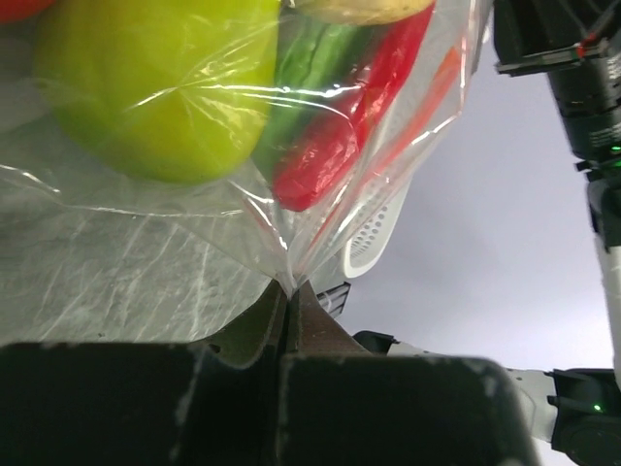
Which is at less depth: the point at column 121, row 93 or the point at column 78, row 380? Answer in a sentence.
In this photo, of the point at column 121, row 93 and the point at column 78, row 380, the one closer to the camera is the point at column 78, row 380.
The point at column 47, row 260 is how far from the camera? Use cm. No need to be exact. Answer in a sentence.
Measured from the camera, the point at column 47, row 260 is 18 centimetres away.
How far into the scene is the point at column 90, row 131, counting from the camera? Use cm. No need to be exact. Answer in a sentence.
The distance between the lens and the point at column 90, row 131 is 14 centimetres.
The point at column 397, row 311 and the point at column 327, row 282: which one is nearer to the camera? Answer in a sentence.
Between the point at column 397, row 311 and the point at column 327, row 282, the one that comes first in depth is the point at column 327, row 282.
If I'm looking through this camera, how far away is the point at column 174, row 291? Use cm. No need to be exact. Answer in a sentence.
Looking through the camera, the point at column 174, row 291 is about 28 centimetres away.
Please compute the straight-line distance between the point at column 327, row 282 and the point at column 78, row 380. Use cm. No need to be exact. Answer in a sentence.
The distance from the point at column 327, row 282 to the point at column 78, row 380 is 65 centimetres.
